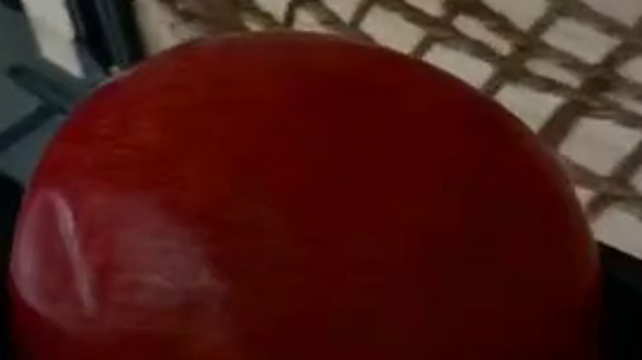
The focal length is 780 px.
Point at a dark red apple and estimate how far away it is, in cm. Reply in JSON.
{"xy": [304, 277], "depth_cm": 7.7}
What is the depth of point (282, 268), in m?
0.08
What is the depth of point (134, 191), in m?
0.08
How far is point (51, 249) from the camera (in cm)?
8.3
